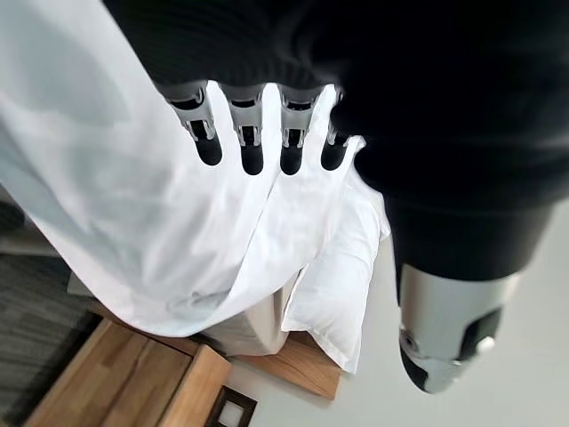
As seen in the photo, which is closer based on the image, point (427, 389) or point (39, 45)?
point (427, 389)

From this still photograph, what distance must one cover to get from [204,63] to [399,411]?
1022mm

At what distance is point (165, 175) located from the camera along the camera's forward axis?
0.230 meters

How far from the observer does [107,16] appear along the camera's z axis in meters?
0.175

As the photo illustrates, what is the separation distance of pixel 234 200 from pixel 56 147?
0.159 metres

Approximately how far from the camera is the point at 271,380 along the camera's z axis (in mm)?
886

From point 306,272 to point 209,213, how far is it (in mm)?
546

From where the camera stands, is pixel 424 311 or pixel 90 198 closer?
pixel 424 311

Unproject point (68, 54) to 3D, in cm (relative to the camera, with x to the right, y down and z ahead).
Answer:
(-13.5, -10.7, 16.8)

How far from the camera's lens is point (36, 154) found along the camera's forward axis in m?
0.169

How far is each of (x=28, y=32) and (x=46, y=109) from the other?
4.1cm

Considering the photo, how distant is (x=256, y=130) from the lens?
0.522 ft

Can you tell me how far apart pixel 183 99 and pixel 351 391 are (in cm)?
96.6

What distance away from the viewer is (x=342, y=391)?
86.7 cm

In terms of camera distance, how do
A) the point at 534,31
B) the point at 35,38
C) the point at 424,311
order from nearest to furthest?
the point at 534,31 < the point at 424,311 < the point at 35,38

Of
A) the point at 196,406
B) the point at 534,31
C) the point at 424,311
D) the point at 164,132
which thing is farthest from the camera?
the point at 196,406

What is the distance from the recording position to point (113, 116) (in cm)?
19.5

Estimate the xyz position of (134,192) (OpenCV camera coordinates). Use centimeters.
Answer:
(-12.1, -2.9, 21.8)

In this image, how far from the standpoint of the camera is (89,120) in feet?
0.611

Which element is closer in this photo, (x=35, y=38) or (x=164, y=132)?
(x=35, y=38)

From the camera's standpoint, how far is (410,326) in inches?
2.72

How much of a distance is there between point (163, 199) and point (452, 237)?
23.0cm

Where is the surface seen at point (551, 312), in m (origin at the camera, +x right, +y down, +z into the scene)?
(0.913, 0.289, 0.968)
